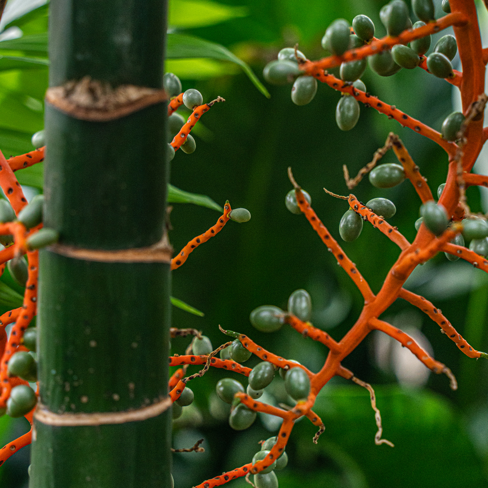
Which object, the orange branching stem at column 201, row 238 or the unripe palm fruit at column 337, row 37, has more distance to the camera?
The orange branching stem
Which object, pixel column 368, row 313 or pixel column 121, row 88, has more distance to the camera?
Pixel column 368, row 313
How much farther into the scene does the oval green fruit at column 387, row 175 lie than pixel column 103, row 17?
4.5 cm
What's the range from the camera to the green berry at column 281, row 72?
26.7 cm
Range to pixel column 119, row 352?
26.0 cm
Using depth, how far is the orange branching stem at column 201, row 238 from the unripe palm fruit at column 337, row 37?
10.8 cm
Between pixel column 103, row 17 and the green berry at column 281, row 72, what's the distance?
6.2 cm
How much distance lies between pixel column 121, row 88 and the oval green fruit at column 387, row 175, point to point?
10.6 cm
